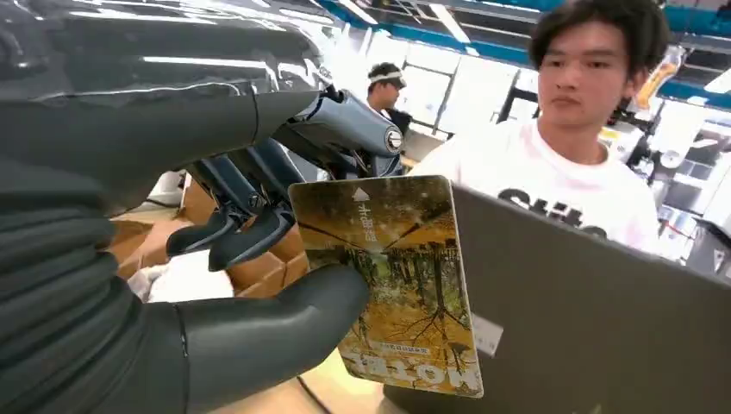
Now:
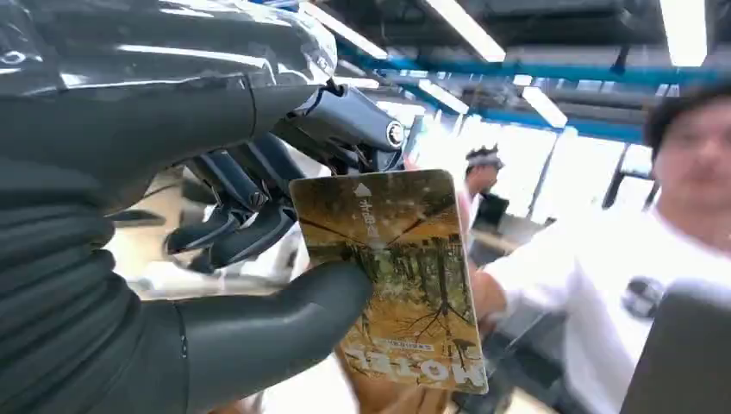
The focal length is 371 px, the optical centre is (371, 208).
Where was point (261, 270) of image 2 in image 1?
[152, 197]
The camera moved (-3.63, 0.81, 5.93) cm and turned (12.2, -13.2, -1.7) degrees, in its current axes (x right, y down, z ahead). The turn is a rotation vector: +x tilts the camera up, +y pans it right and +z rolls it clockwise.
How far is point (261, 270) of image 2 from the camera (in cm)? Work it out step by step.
Match in image 1: (152, 197)
Lens distortion: small
Corrected for the turn = (152, 197) rotated by (-12.2, 13.2, 1.7) degrees = (252, 269)
Shift in x = 252 − 261 = -9 px, too small to triangulate
Depth by eye ≈ 61.3 cm
